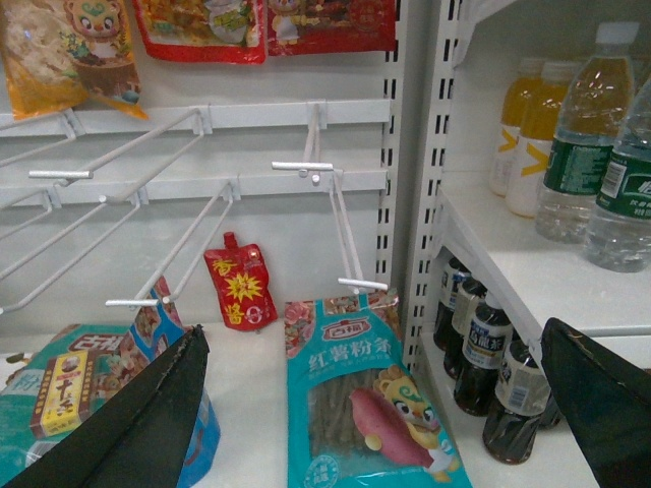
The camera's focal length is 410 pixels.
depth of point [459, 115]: 586 mm
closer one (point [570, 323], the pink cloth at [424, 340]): Not in view
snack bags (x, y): [361, 398]
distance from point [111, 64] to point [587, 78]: 503 mm
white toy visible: No
